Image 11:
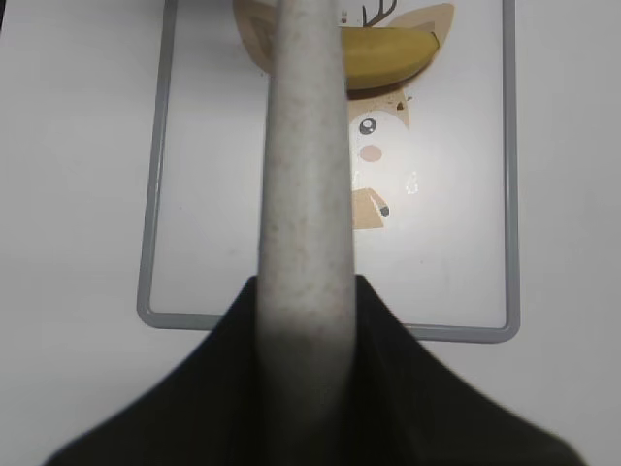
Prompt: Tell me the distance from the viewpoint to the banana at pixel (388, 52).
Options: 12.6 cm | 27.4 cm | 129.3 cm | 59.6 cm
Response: 27.4 cm

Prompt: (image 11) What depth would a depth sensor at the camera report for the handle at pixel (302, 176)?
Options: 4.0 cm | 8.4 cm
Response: 8.4 cm

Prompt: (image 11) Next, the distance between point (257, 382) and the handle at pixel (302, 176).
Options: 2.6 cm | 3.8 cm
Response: 3.8 cm

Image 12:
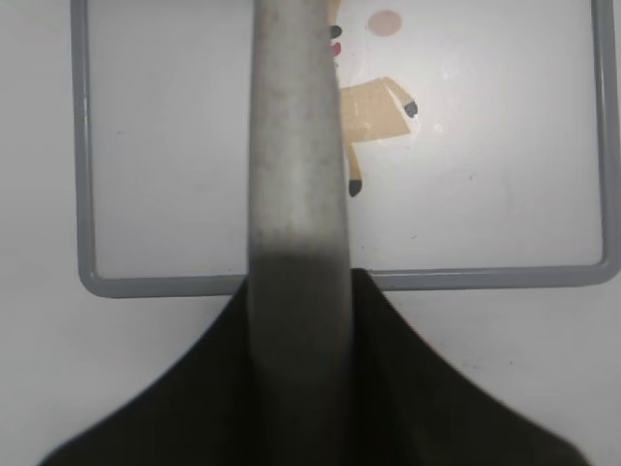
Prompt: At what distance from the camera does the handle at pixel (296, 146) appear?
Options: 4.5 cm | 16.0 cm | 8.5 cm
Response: 8.5 cm

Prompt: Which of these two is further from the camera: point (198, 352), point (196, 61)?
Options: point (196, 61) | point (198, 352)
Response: point (196, 61)

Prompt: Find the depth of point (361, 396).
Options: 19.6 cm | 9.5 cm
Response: 9.5 cm

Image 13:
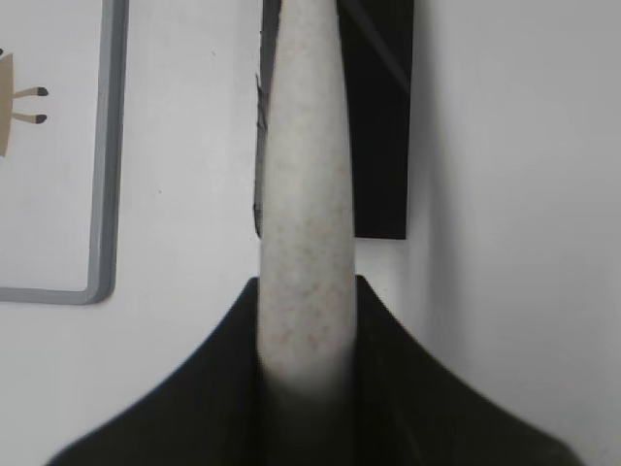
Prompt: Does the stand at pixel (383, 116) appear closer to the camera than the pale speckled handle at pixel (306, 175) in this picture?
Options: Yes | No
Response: No

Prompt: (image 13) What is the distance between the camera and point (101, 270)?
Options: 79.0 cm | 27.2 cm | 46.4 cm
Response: 27.2 cm

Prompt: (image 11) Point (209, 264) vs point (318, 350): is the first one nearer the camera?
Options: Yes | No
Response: No

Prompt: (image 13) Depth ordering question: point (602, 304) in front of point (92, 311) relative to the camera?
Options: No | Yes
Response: Yes

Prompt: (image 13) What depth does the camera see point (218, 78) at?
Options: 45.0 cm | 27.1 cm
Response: 27.1 cm

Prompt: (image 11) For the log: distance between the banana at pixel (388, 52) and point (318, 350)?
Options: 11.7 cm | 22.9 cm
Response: 22.9 cm

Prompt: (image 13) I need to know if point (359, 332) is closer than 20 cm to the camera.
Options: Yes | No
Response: Yes

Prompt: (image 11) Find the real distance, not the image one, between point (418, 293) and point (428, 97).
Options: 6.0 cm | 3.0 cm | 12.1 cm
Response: 12.1 cm

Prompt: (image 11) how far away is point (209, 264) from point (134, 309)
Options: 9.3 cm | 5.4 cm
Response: 5.4 cm

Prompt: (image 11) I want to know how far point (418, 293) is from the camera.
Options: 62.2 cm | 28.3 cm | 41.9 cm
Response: 28.3 cm

